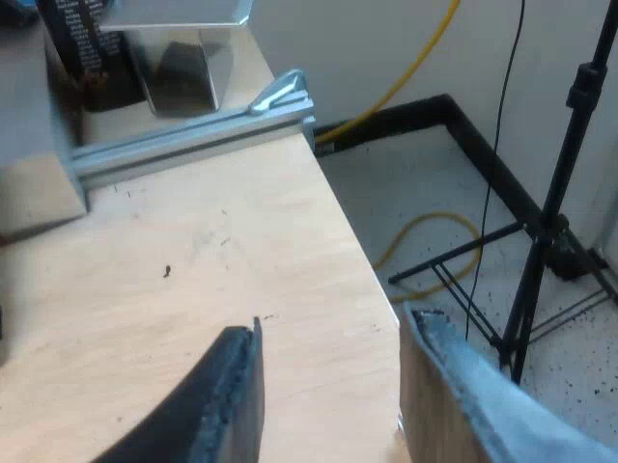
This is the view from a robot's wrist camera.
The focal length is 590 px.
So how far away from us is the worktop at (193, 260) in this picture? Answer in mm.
Roughly 506 mm

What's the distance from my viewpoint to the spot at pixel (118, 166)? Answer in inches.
Roughly 22.6 in

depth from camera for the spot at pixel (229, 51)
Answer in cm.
Roughly 69.0 cm

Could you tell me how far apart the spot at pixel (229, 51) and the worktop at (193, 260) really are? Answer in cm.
Roughly 30.1 cm

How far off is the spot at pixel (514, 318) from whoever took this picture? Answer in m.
Roughly 1.071 m

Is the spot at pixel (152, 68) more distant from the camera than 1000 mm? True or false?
False

